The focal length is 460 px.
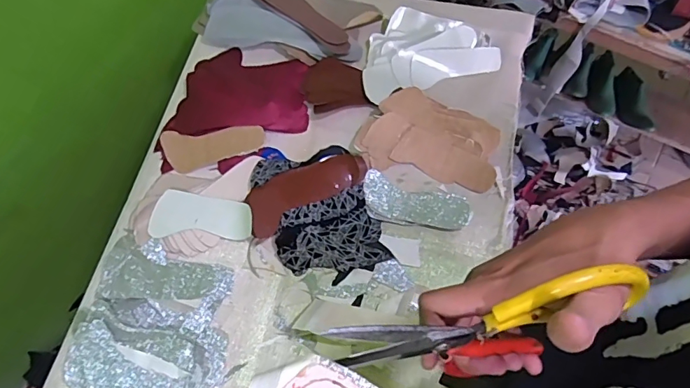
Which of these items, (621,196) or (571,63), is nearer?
(571,63)

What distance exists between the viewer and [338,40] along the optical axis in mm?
846

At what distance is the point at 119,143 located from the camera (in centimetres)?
120.9

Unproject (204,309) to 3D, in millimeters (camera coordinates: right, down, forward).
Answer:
(-202, 166, 670)

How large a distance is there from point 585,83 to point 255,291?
1.21 meters

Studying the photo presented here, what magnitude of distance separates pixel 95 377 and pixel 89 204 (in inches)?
29.00

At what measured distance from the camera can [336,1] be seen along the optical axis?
89.3 centimetres

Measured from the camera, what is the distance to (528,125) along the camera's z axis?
1.69 meters

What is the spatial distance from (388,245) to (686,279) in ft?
1.48

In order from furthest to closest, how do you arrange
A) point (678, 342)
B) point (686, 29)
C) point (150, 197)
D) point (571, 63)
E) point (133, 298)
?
point (571, 63) > point (686, 29) > point (150, 197) > point (133, 298) > point (678, 342)

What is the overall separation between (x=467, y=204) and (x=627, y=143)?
123.2cm

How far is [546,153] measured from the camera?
1.62 meters

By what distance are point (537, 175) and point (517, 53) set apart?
2.717ft

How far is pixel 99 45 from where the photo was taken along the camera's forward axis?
1021 millimetres

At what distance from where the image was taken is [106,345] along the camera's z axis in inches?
24.63

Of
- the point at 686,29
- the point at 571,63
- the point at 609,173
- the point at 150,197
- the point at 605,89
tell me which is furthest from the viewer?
the point at 609,173

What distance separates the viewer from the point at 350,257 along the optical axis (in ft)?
2.29

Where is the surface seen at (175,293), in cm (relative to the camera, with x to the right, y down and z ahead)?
(-24.8, 14.6, 67.8)

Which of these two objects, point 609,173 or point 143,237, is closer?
point 143,237

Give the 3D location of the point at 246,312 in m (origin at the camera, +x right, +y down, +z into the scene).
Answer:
(-0.142, 0.172, 0.673)

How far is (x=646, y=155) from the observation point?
1615 millimetres

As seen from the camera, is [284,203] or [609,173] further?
[609,173]

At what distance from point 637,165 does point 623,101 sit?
0.31 metres
